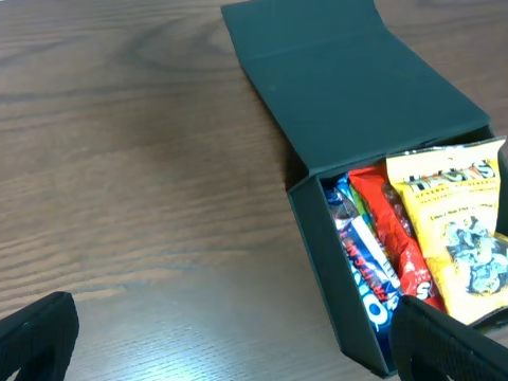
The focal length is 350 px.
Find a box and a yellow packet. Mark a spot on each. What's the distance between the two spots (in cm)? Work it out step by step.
Box: at (361, 102), depth: about 35.5 cm
Yellow packet: at (443, 178), depth: about 32.8 cm
Gap across the image: about 10.6 cm
Depth gap = 35.5 - 32.8 = 2.7 cm
Straight-line distance = sqrt(gap across the image^2 + depth gap^2) = sqrt(10.6^2 + 2.7^2) = 10.9 cm
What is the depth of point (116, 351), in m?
0.332
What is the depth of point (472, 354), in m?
0.064
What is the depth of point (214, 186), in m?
0.376
